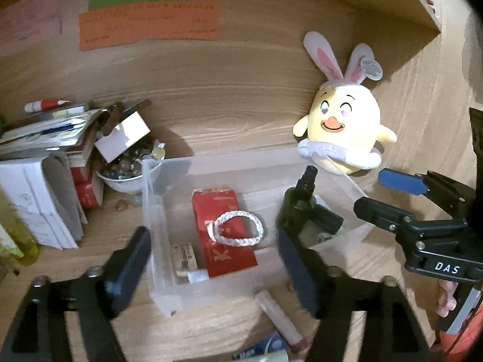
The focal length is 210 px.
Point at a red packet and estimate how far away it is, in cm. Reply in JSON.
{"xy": [210, 203], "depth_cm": 25.9}
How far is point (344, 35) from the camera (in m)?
0.315
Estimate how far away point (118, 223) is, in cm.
25.9
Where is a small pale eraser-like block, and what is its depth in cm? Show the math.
Pixel: (184, 260)
Edge pixels: (172, 263), (195, 257)
Span in pixels = √((195 − 172)² + (263 − 257)²) = 24 px
True span ≈ 2.5 cm
Depth = focal length × true span / span in pixels = 210 × 2.5 / 24 = 21.9 cm
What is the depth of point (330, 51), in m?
0.300
